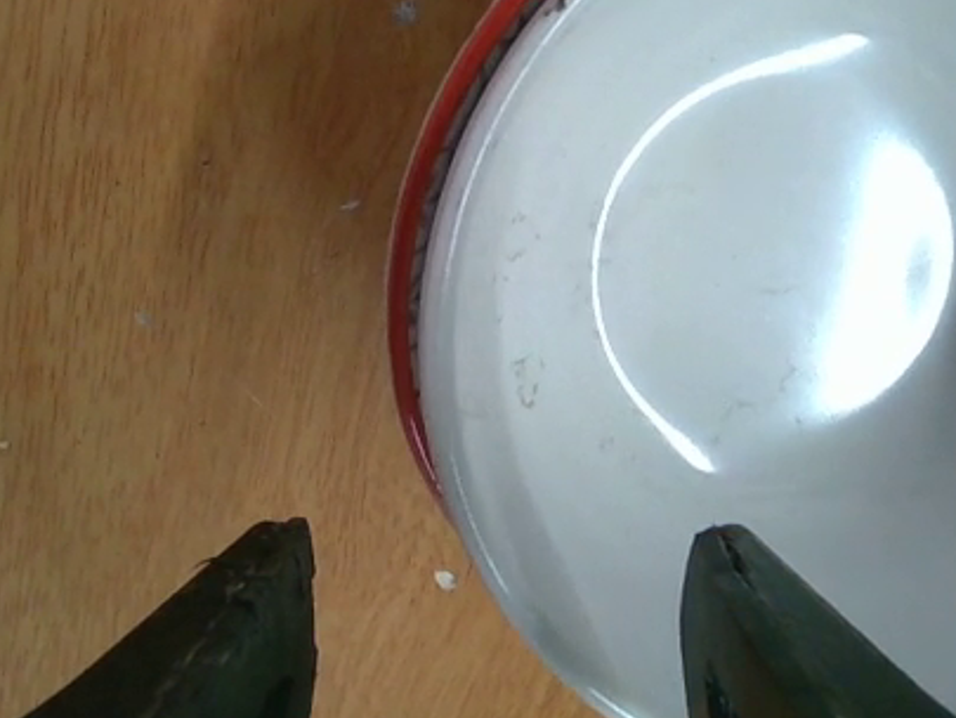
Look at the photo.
how far left right up down to get on the white bowl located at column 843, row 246
Answer in cm. Answer in a sentence.
The alignment correction needed for the white bowl in the end effector's frame is 5.2 centimeters right and 1.1 centimeters up.
How far past the fingertips, in the pointing direction, is the white bowl? Answer in cm. Answer in a sentence.
Along where the gripper points, the separation between its tips and the white bowl is 5.5 centimeters.
